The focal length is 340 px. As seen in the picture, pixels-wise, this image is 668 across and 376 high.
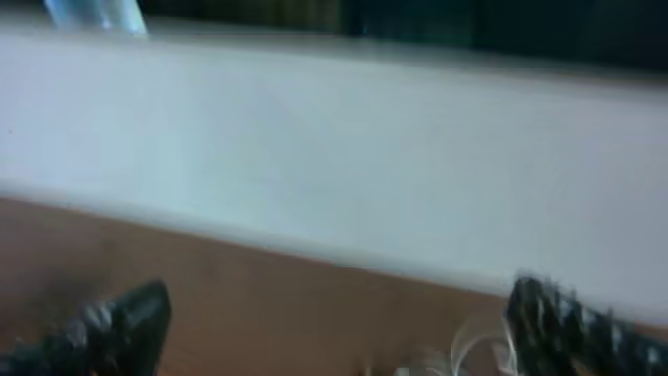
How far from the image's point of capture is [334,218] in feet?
2.087

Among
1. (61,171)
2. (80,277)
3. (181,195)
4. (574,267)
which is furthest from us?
(61,171)

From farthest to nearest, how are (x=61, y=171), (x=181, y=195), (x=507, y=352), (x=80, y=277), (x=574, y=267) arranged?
(x=61, y=171)
(x=181, y=195)
(x=574, y=267)
(x=80, y=277)
(x=507, y=352)

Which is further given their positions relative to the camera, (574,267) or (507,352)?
(574,267)

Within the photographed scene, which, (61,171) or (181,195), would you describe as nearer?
(181,195)

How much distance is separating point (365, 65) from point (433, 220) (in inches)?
11.48

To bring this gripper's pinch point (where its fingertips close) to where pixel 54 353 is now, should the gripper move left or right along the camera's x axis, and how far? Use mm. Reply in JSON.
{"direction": "left", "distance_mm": 51}

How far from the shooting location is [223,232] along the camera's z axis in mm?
669

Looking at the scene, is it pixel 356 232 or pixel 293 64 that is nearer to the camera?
pixel 293 64

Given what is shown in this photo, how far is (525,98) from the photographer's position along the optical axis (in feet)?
1.688

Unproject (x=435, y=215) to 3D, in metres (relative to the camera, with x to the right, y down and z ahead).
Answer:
(0.185, 0.052, 0.600)

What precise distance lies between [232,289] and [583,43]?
65.3 centimetres

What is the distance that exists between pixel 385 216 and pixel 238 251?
0.274m

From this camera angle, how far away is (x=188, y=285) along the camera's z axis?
1.677 ft

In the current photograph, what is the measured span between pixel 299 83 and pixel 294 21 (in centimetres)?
11.5

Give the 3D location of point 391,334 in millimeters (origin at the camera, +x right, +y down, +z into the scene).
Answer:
(84, 205, 468)

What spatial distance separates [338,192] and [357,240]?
0.102 meters

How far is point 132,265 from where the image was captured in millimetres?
541

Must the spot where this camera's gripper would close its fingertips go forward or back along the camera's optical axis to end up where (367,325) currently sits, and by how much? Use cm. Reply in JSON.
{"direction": "forward", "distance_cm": 38.5}

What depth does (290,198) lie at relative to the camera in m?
0.640

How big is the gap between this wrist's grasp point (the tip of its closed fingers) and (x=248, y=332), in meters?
0.397

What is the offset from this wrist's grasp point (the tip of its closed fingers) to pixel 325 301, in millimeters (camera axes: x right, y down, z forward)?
(-9, 140, 422)

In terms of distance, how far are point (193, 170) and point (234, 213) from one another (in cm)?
11.5

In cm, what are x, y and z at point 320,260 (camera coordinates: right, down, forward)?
(-1.8, 13.5, 61.7)

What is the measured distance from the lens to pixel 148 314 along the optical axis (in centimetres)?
8.7

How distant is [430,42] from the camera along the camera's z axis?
55.1 centimetres

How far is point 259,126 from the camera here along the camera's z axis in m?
0.607
